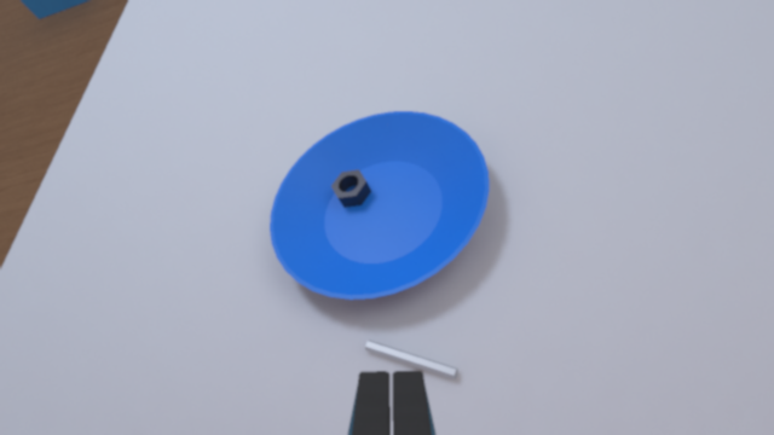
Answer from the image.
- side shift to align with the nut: Left 3 centimeters.
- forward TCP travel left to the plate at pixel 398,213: 23 centimeters.
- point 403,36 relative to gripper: Right 1 centimeter, up 16 centimeters, forward 39 centimeters.
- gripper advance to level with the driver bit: 14 centimeters.
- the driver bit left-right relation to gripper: Right.
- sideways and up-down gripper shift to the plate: Right 1 centimeter, up 1 centimeter.
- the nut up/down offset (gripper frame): Up 3 centimeters.
